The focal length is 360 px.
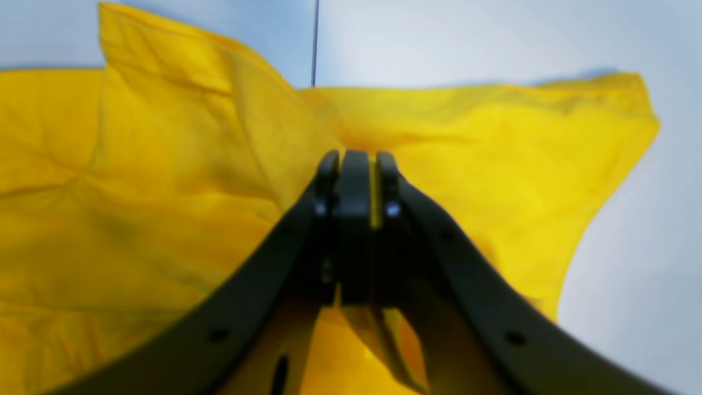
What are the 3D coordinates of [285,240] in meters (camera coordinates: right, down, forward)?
(-0.015, 0.010, 0.082)

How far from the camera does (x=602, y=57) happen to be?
173 mm

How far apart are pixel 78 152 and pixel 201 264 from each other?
80 mm

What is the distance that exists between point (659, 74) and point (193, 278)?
9.54 inches

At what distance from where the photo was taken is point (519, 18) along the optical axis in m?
0.18

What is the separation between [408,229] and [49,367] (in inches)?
7.06

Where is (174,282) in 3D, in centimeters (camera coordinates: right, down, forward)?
(-7.7, 3.8, 15.9)

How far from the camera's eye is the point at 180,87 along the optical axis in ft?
0.56

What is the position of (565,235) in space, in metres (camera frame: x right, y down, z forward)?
(0.105, 0.019, 0.170)

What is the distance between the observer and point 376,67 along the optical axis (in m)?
0.18

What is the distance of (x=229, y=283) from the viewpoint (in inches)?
2.77

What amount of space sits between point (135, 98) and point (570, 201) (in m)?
0.21

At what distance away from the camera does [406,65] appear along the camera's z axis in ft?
0.58

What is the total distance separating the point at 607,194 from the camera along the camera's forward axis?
17.1 cm

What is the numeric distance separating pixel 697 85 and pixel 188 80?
24.8 cm

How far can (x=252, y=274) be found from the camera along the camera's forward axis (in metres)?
0.07

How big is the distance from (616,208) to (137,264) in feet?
0.75

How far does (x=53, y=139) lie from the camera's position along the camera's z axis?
0.18 m
